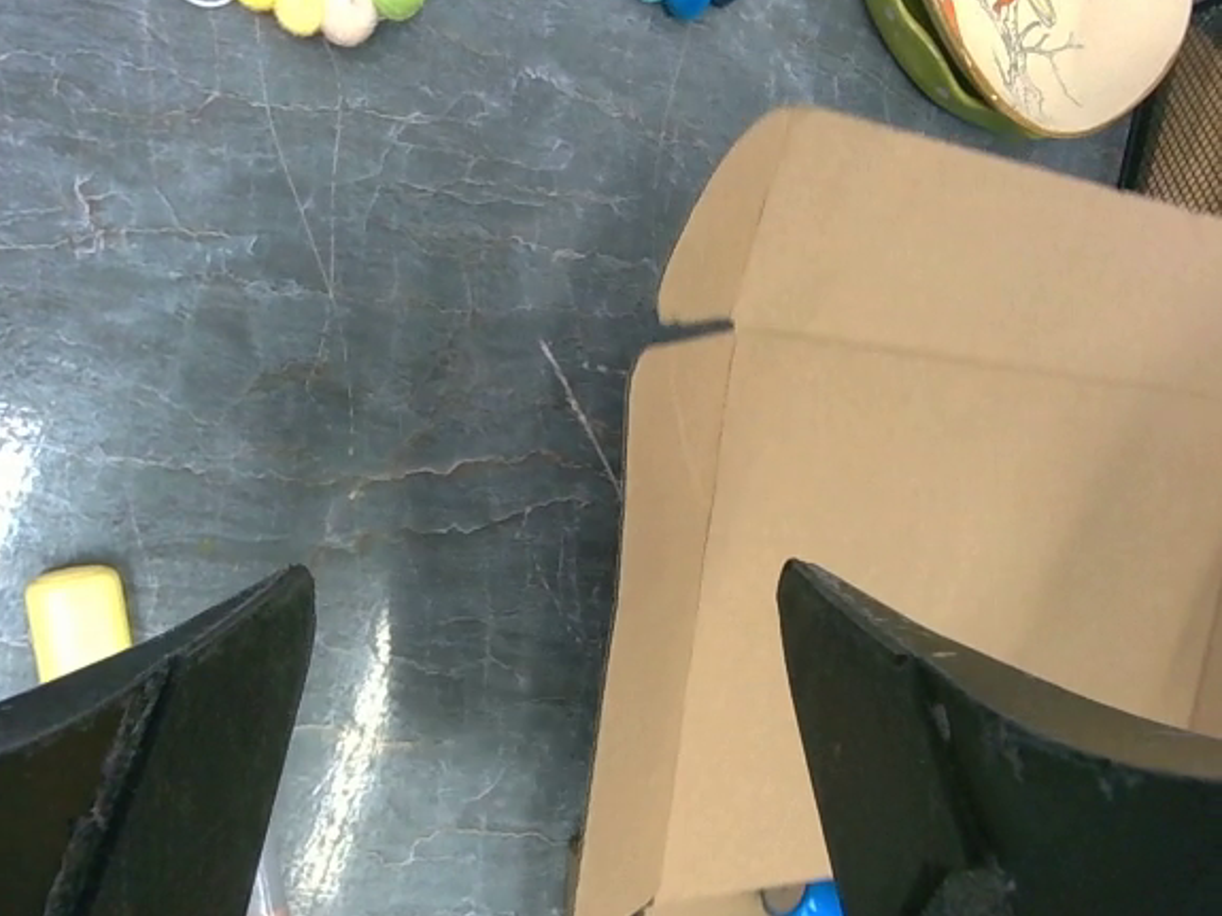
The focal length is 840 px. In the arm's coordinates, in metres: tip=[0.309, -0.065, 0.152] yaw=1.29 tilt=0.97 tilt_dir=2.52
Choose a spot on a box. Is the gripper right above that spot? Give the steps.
Box: pixel (955, 398)
Where the gripper would land: (359, 541)
Gap right in the image ≈ 0.178 m
Gap up in the image ≈ 0.047 m
Image right, in the arm's axes = (cos(yaw), sin(yaw)) = (cos(1.29), sin(1.29)) = (0.277, 0.961)
Image up, in the arm's axes = (-sin(yaw), cos(yaw)) = (-0.961, 0.277)
Move = gap right × image right + gap up × image up = 0.178 × (0.277, 0.961) + 0.047 × (-0.961, 0.277) = (0.004, 0.184) m
Goal = tip + move = (0.309, -0.065) + (0.004, 0.184) = (0.313, 0.119) m
Distance to move = √(0.004² + 0.184²) = 0.184 m
Lined up (within 0.02 m)? 0.184 ≥ 0.02, so no
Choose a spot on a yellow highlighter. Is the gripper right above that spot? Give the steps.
Yellow highlighter: pixel (77, 604)
Where the gripper would land: (359, 541)
Gap right in the image ≈ -0.081 m
Gap up in the image ≈ -0.014 m
Image right, in the arm's axes = (cos(yaw), sin(yaw)) = (cos(1.29), sin(1.29)) = (0.277, 0.961)
Image up, in the arm's axes = (-sin(yaw), cos(yaw)) = (-0.961, 0.277)
Move = gap right × image right + gap up × image up = -0.081 × (0.277, 0.961) + (-0.014) × (-0.961, 0.277) = (-0.009, -0.082) m
Goal = tip + move = (0.309, -0.065) + (-0.009, -0.082) = (0.300, -0.147) m
Distance to move = √((-0.009)² + (-0.082)²) = 0.082 m
Lined up (within 0.02 m)? 0.082 ≥ 0.02, so no
